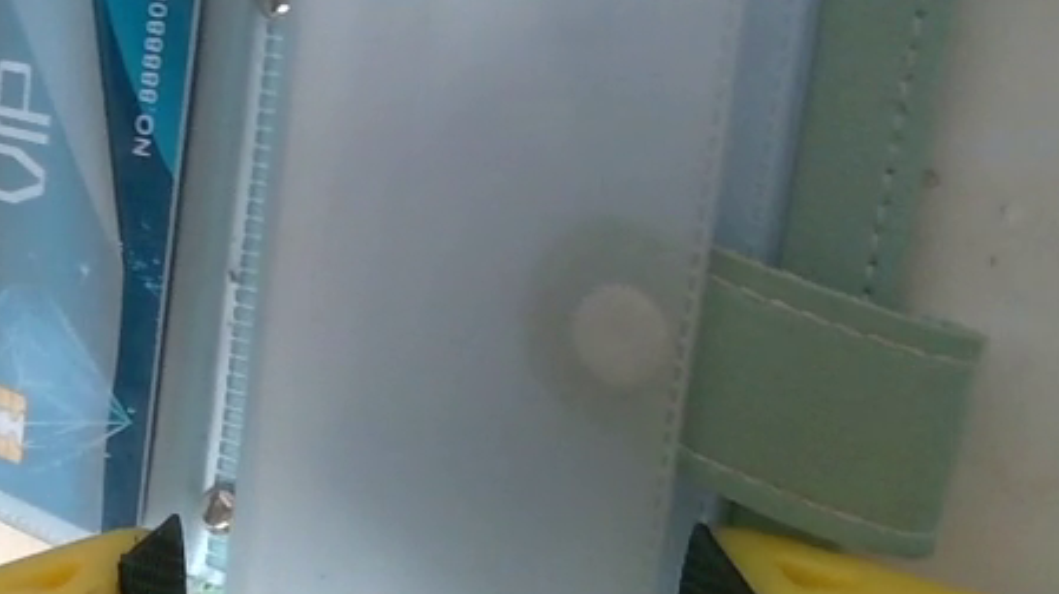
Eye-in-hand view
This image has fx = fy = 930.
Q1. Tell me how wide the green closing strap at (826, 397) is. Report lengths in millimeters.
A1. Maybe 24 millimeters.

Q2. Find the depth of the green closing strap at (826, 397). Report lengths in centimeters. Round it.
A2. Approximately 8 centimeters.

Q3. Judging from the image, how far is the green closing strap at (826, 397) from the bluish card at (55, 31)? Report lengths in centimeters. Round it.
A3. Looks like 11 centimeters.

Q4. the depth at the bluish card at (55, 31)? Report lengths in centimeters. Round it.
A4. 13 centimeters, roughly.

